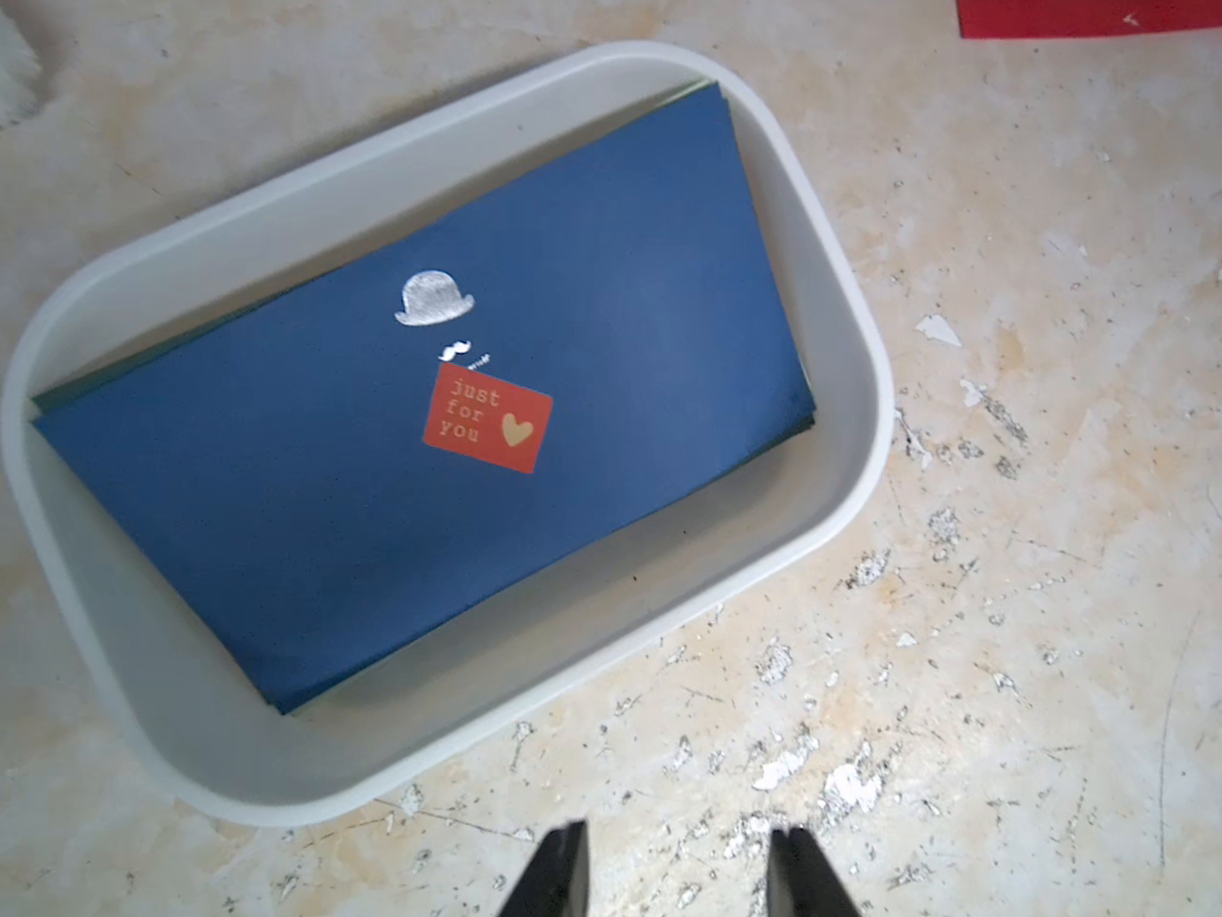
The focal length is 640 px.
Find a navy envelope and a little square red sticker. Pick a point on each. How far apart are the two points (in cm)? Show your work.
Navy envelope: at (327, 533), depth ≈ 20.2 cm
Little square red sticker: at (491, 418), depth ≈ 20.7 cm
Difference across the image ≈ 6.1 cm
Depth difference = 20.7 − 20.2 = 0.5 cm
Total distance = √(difference across the image² + depth difference²) = √(6.1² + 0.5²) = 6.1 cm
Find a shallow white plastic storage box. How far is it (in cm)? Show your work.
Position in the image: (143, 640)
Opposite edges: (62, 609), (838, 246)
Apparent span = √((838 − 62)² + (609 − 246)²) = 857 px
True span ≈ 24.1 cm
Depth = focal length × true span ÷ apparent span = 640 × 24.1 ÷ 857 = 18.0 cm
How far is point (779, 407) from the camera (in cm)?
23.5
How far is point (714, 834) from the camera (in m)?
0.25
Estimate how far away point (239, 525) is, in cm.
19.3
